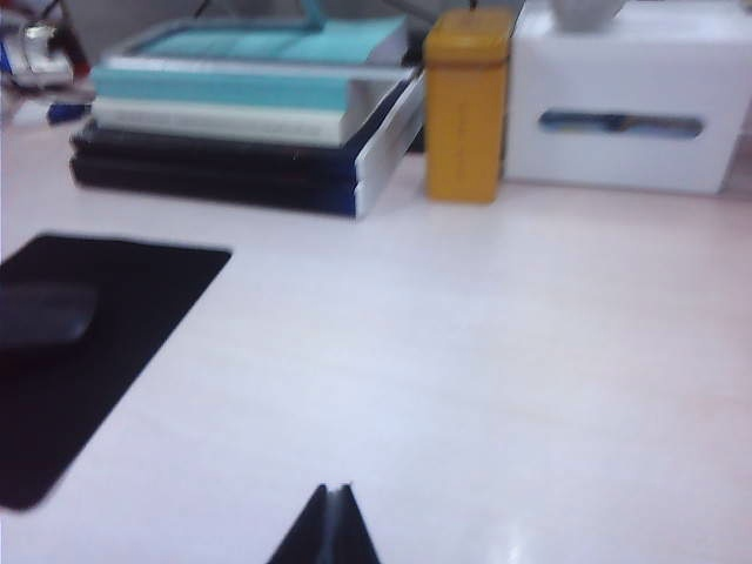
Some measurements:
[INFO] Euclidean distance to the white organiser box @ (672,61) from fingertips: 40.7cm
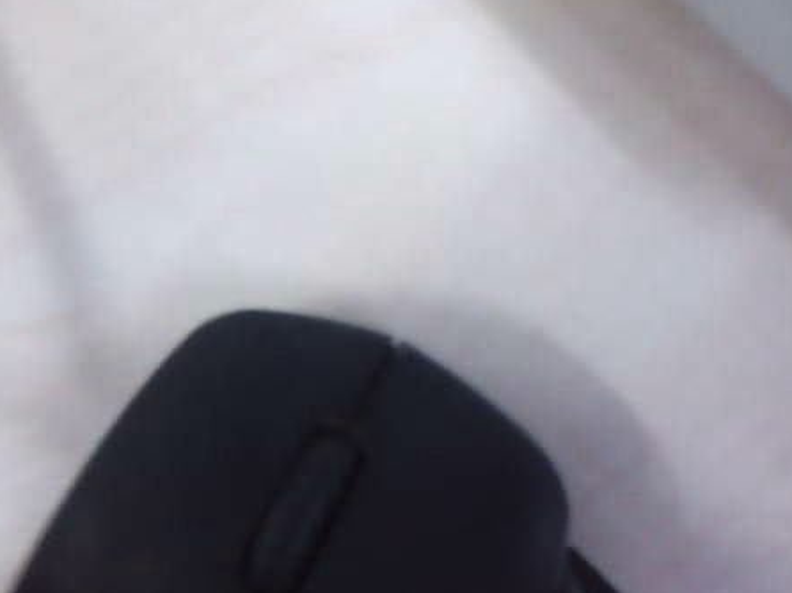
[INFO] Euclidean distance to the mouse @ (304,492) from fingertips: 1.3cm
